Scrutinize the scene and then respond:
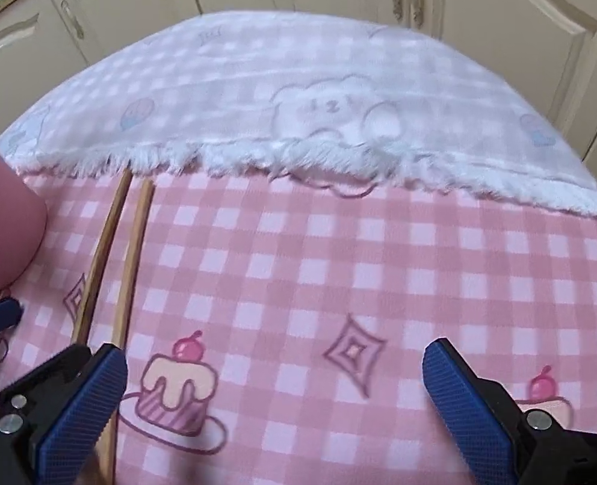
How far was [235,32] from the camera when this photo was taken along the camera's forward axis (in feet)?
0.933

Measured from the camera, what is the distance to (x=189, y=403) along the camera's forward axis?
142 millimetres

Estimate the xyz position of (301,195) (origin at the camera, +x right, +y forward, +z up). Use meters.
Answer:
(0.001, 0.188, 0.024)

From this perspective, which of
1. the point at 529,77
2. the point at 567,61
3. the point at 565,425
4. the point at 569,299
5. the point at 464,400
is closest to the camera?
the point at 464,400

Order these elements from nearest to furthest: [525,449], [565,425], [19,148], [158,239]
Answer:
1. [525,449]
2. [565,425]
3. [158,239]
4. [19,148]

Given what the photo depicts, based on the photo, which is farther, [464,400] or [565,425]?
[565,425]

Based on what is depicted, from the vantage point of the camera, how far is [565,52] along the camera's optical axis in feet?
1.339

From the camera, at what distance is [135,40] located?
0.991m

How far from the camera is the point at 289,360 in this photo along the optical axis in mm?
147

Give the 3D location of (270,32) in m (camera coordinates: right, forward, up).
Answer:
(-0.021, 0.276, 0.176)

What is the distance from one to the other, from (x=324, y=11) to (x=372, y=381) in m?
0.841

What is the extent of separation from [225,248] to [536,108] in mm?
624

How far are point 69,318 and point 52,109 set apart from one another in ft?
0.768

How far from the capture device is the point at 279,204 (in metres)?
0.187

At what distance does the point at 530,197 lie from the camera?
0.164 meters

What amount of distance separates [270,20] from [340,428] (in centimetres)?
31.4

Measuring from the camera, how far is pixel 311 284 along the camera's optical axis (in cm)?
16.3

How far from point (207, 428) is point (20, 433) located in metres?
0.088

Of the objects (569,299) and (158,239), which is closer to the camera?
(569,299)

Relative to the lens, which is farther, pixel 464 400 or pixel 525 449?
pixel 464 400

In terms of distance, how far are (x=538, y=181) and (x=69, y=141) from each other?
1.063 feet

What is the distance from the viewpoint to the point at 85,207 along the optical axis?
20.9 cm

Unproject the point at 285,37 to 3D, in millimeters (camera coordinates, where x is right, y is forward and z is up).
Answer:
(-8, 269, 166)
